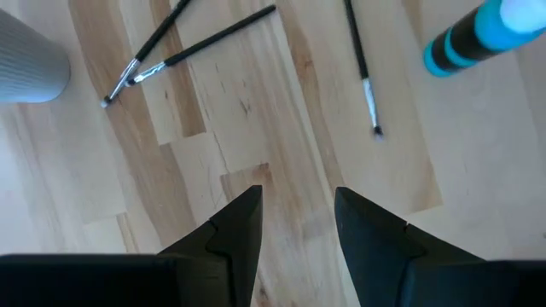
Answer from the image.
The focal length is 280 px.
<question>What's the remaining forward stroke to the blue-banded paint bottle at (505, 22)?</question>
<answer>7.0 cm</answer>
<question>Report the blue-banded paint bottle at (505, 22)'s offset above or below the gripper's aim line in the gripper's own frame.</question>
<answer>7.3 cm up</answer>
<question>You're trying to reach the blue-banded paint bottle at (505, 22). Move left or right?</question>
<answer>right</answer>
